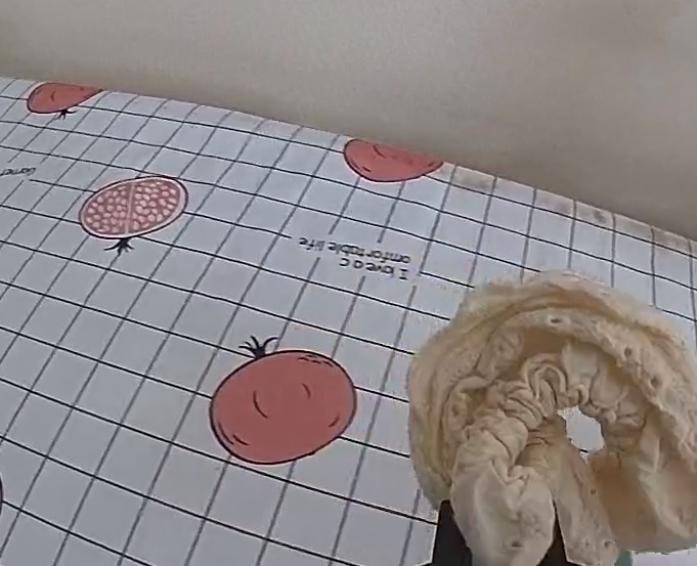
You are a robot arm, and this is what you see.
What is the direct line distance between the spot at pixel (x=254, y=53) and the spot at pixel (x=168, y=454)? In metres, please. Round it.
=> 0.35 metres.
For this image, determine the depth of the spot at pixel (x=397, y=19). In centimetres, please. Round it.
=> 45 centimetres.
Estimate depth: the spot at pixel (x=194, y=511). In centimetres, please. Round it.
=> 26 centimetres.
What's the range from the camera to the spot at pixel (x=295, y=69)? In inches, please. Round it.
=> 20 inches.
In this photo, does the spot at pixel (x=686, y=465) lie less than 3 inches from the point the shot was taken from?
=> No.
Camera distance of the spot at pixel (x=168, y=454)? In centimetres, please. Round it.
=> 28 centimetres.
